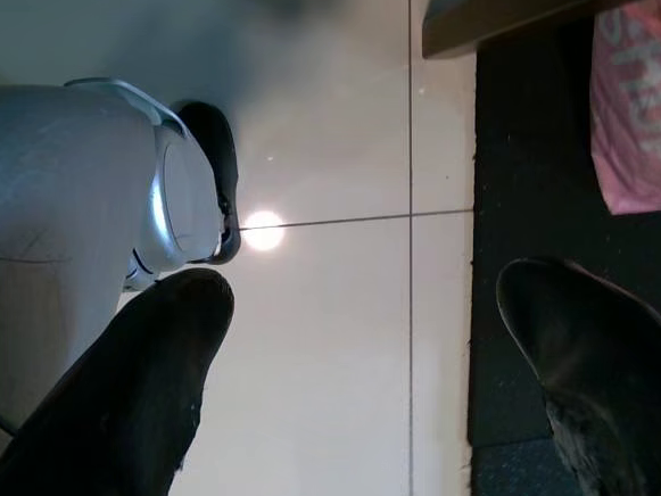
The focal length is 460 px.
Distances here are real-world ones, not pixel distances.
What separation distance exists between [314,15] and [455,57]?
17.1 cm

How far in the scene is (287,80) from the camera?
20.67 inches

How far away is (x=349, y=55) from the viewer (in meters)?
0.528

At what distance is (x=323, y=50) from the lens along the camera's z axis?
522mm

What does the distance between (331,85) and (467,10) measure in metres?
0.174

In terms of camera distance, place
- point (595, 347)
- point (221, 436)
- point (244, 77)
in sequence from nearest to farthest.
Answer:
point (595, 347) < point (244, 77) < point (221, 436)

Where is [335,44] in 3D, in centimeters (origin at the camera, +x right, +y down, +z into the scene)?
(0.5, -23.4, 52.2)

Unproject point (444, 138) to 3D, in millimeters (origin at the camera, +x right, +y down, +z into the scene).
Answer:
(140, -136, 566)

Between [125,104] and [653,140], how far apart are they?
1.549 feet

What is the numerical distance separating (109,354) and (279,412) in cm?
63.7

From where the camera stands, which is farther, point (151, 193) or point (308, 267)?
point (308, 267)

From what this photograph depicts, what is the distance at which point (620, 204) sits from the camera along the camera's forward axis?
59.6 cm

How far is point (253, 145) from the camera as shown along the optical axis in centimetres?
53.9

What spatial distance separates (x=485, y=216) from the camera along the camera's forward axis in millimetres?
621

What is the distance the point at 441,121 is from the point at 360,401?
1.330 ft

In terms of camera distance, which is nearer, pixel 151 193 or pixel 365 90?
pixel 151 193

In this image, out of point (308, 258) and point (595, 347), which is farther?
point (308, 258)

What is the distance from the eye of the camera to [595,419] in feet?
0.231

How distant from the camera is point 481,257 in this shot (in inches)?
25.04

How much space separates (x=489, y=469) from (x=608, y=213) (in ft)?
1.400

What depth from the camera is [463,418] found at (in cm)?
70.2

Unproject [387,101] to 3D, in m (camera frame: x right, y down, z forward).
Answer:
(0.068, -0.176, 0.548)

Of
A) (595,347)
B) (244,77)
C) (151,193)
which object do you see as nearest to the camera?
(595,347)
